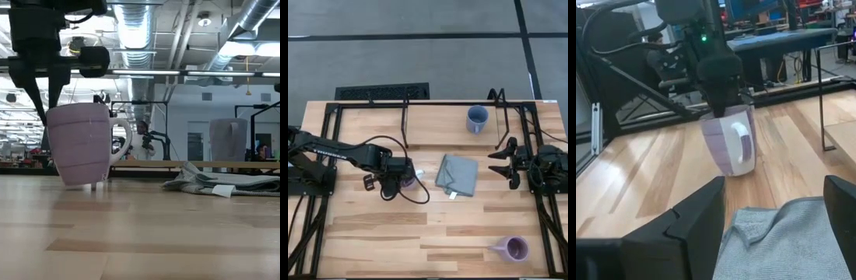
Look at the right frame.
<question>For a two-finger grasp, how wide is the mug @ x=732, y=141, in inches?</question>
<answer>3.0 inches.</answer>
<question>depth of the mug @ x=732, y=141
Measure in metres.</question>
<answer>0.383 metres.</answer>
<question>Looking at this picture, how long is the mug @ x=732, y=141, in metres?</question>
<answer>0.109 metres.</answer>
